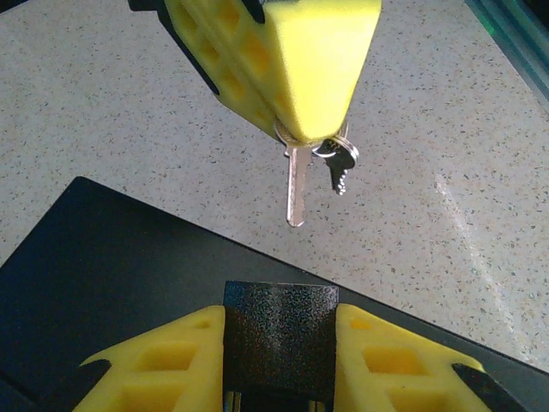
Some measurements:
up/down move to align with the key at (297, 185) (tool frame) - 4 centimeters up
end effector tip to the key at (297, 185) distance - 4 centimeters
